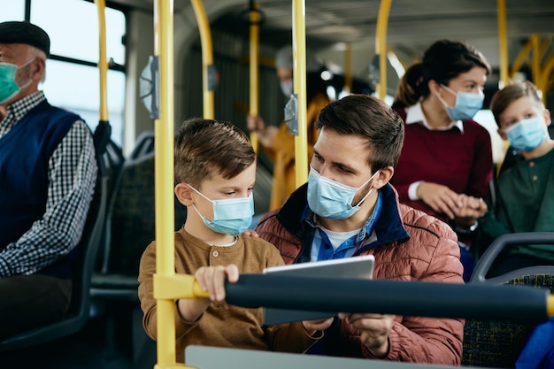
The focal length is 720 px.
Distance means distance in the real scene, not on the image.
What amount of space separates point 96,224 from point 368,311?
6.17ft

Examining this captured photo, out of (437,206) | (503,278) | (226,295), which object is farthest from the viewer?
(437,206)

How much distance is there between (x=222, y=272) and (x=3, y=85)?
1.76m

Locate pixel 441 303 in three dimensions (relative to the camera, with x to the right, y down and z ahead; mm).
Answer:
(295, 215, 1289)

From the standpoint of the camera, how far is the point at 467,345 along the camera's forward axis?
208 centimetres

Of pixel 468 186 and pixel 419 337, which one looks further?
pixel 468 186

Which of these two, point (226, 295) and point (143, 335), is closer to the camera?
point (226, 295)

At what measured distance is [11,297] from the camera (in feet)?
8.91

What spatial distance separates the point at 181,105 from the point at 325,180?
218 inches

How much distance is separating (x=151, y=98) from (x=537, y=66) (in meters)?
4.76

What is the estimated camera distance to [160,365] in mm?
1501

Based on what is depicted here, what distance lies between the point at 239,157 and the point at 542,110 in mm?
1730

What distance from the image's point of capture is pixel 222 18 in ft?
24.9

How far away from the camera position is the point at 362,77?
10.5 m

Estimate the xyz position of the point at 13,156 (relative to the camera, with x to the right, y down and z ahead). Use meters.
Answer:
(-1.03, -0.11, 2.80)

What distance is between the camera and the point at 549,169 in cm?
289

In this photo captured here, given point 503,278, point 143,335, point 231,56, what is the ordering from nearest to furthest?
1. point 503,278
2. point 143,335
3. point 231,56

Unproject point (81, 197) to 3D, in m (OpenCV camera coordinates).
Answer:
(-0.78, 0.05, 2.85)

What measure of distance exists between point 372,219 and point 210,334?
548 mm

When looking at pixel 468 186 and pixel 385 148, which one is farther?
pixel 468 186

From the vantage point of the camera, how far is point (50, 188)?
2.80 meters

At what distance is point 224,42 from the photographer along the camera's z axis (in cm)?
800

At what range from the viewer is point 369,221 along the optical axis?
195cm
